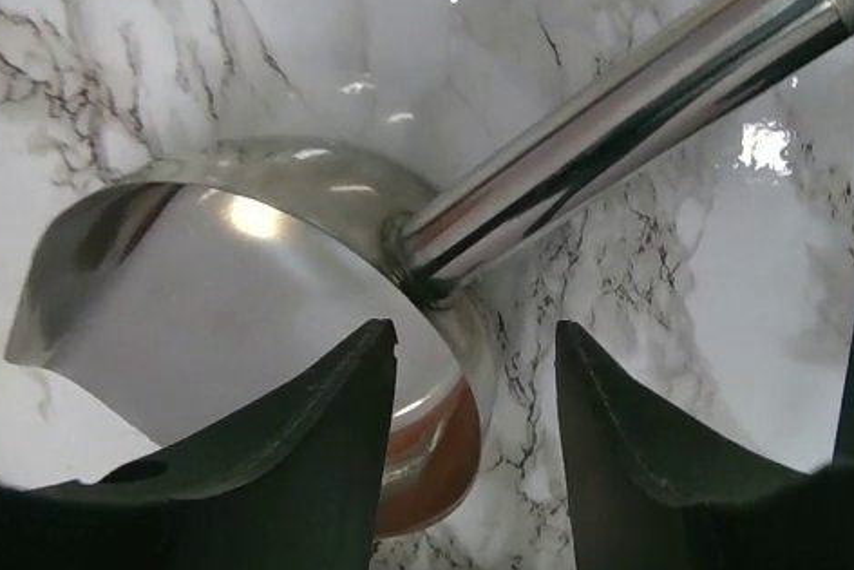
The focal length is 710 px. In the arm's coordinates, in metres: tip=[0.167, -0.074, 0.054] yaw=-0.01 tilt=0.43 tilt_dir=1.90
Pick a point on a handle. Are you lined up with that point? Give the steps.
Handle: at (793, 8)
Going straight down, the gripper lands at: (471, 328)
Gap right in the image ≈ 0.052 m
Gap up in the image ≈ 0.069 m
Image right, in the arm's axes = (cos(yaw), sin(yaw)) = (cos(-0.01), sin(-0.01)) = (1.000, -0.010)
Image up, in the arm's axes = (-sin(yaw), cos(yaw)) = (0.010, 1.000)
Move = gap right × image right + gap up × image up = 0.052 × (1.000, -0.010) + 0.069 × (0.010, 1.000) = (0.053, 0.068) m
Target = tip + move = (0.167, -0.074) + (0.053, 0.068) = (0.220, -0.006) m
Length of the move = √(0.053² + 0.068²) = 0.086 m
Lined up (within 0.02 m)? 0.086 ≥ 0.02, so no
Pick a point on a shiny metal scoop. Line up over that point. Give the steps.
Shiny metal scoop: at (201, 279)
Going straight down, the gripper lands at: (471, 328)
Gap right in the image ≈ -0.088 m
Gap up in the image ≈ -0.018 m, after correcting for the viewing angle (in raw pixels, the point is above the landing spot)
Image right, in the arm's axes = (cos(yaw), sin(yaw)) = (cos(-0.01), sin(-0.01)) = (1.000, -0.010)
Image up, in the arm's axes = (-sin(yaw), cos(yaw)) = (0.010, 1.000)
Move = gap right × image right + gap up × image up = -0.088 × (1.000, -0.010) + (-0.018) × (0.010, 1.000) = (-0.088, -0.017) m
Target = tip + move = (0.167, -0.074) + (-0.088, -0.017) = (0.079, -0.091) m
Length of the move = √((-0.088)² + (-0.017)²) = 0.090 m
Lined up already (within 0.02 m)? 0.090 ≥ 0.02, so no
